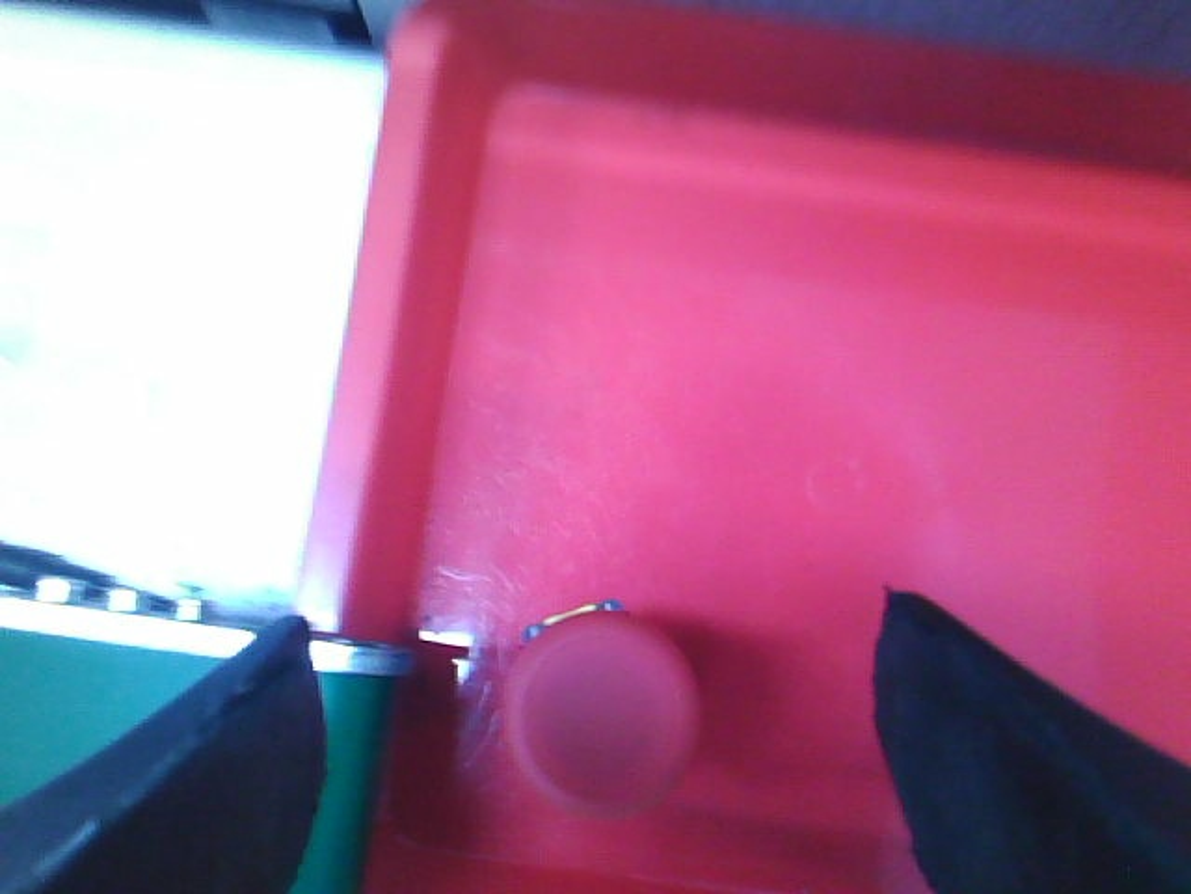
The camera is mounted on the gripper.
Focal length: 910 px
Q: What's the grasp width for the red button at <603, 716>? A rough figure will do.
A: 4 centimetres
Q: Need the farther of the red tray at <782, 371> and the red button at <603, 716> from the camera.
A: The red tray
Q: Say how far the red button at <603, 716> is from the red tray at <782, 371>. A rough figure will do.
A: 13 centimetres
